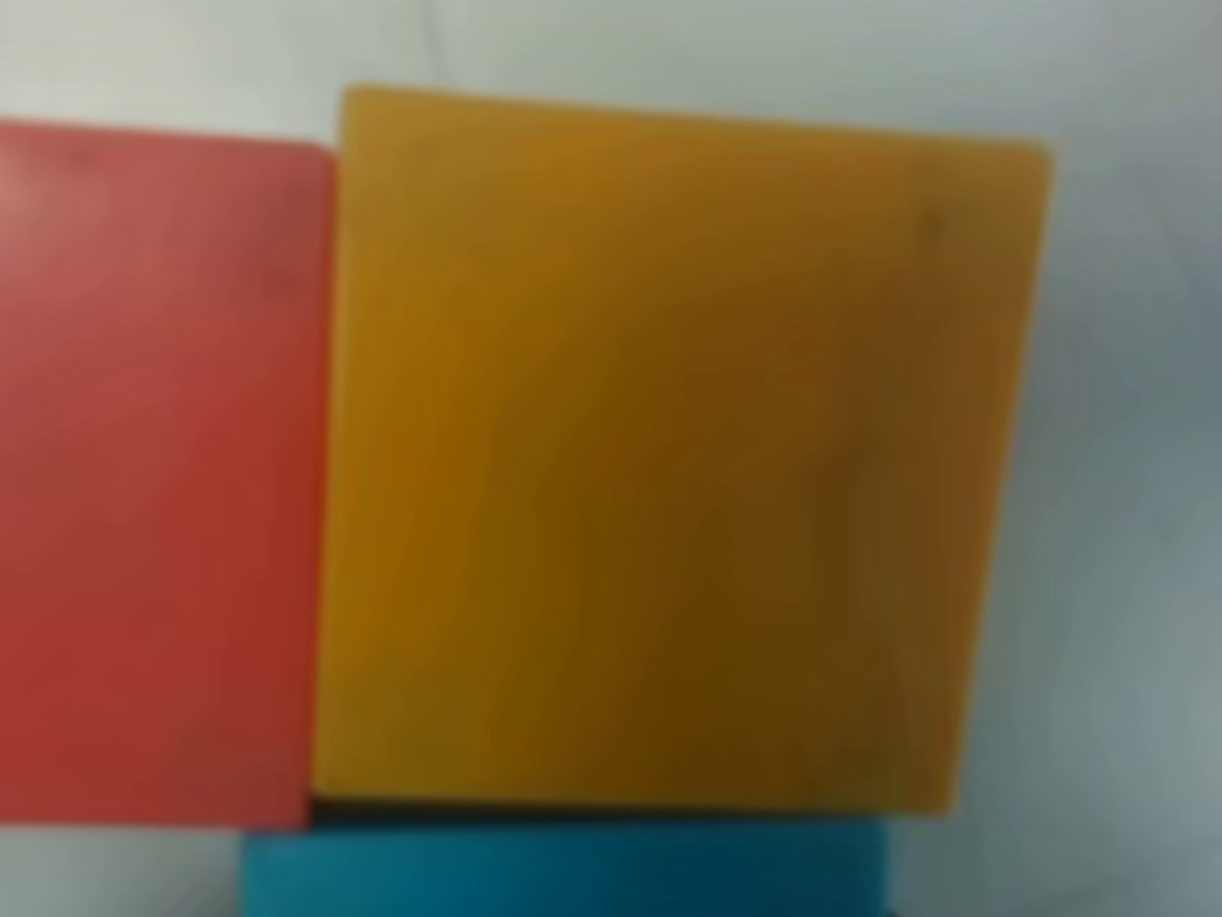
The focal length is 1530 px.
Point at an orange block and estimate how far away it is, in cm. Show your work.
Position in the image: (680, 372)
Opposite edges: (641, 805), (699, 120)
Apparent size = √((699 − 641)² + (805 − 120)²) = 687 px
Real size ≈ 3.9 cm
Distance from the camera = focal length × real size ÷ apparent size = 1530 × 3.9 ÷ 687 = 8.7 cm
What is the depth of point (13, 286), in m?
0.087
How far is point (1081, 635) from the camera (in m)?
0.136
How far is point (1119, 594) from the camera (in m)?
0.135
